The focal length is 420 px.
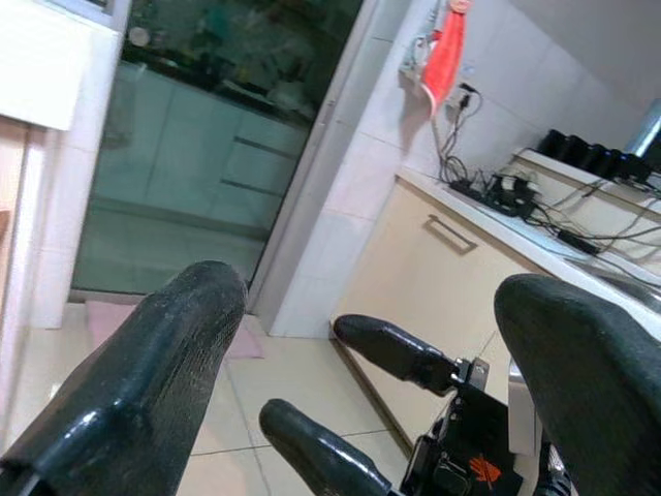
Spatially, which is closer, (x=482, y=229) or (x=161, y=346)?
(x=161, y=346)

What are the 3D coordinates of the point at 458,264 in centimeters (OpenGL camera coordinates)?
(35.3, -4.0, -119.4)

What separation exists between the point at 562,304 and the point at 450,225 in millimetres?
1186

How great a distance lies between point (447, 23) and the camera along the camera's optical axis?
1154mm

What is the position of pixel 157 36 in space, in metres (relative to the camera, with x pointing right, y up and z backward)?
(-0.449, 0.545, -1.068)

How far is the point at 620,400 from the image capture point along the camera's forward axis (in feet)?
0.206

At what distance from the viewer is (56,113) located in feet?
1.641

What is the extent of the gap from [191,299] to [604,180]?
153.1 cm

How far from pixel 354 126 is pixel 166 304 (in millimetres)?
1245

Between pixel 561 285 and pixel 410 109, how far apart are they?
1.268 meters

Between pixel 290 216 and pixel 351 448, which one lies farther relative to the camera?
pixel 290 216

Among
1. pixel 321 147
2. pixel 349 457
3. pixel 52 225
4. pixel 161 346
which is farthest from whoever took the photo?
pixel 321 147

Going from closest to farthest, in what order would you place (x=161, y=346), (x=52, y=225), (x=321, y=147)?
(x=161, y=346) → (x=52, y=225) → (x=321, y=147)

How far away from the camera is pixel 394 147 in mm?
1313

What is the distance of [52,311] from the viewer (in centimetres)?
109.2

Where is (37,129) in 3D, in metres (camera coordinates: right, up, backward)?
(-0.359, 0.146, -0.509)

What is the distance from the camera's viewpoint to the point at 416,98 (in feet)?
4.116

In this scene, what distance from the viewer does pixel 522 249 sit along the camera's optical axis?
1.051 meters

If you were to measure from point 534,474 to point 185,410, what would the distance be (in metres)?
0.142

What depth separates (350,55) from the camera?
4.142 ft

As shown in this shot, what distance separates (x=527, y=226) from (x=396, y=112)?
521mm

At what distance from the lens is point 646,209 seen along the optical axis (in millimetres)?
1234
